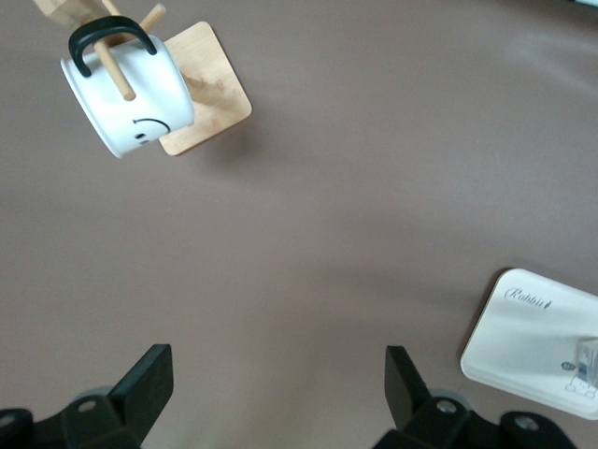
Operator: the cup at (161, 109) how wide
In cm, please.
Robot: The physical width of the cup at (161, 109) comes out to 8.6 cm.
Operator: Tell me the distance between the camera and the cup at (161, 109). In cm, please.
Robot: From where the picture was taken, the cup at (161, 109) is about 32.6 cm away.
